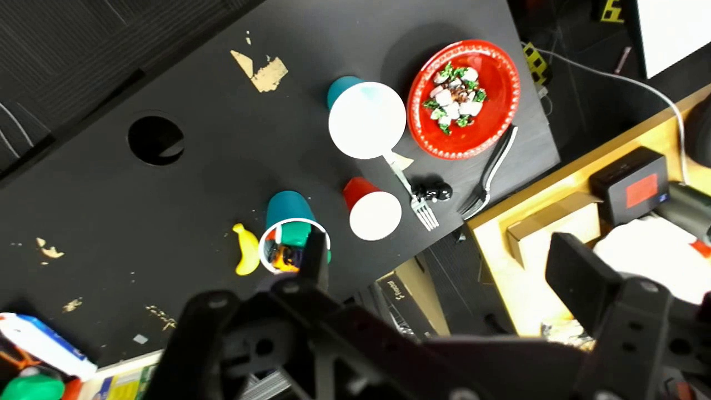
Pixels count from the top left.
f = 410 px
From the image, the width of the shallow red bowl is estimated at 179mm.
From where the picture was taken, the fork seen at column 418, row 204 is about 738mm away.
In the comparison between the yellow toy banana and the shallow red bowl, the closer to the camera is the shallow red bowl.
